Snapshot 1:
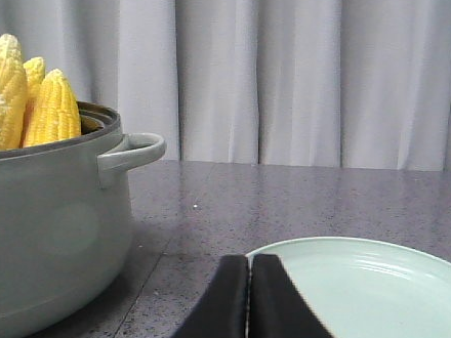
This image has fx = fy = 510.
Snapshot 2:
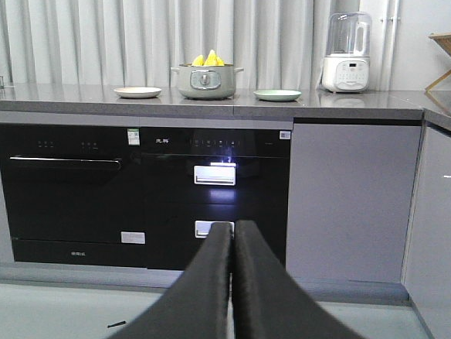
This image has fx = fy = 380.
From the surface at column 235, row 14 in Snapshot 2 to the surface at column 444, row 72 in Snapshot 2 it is 1079 mm.
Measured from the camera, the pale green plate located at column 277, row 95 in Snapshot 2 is 1489 mm away.
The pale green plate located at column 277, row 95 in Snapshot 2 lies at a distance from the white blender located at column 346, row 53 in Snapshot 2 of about 531 mm.
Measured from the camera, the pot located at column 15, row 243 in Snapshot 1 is 309 mm away.
